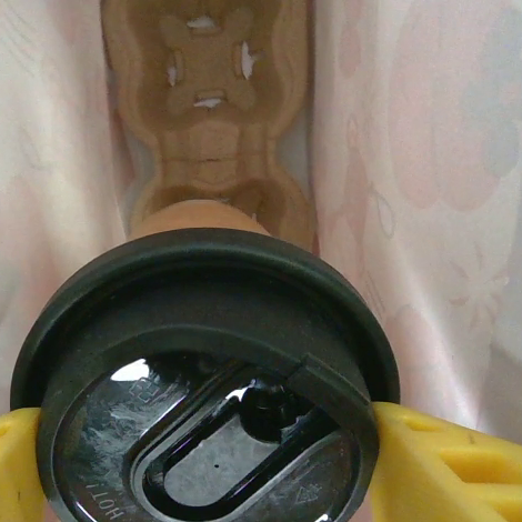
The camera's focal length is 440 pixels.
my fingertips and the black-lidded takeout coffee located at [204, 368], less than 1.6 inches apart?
Yes.

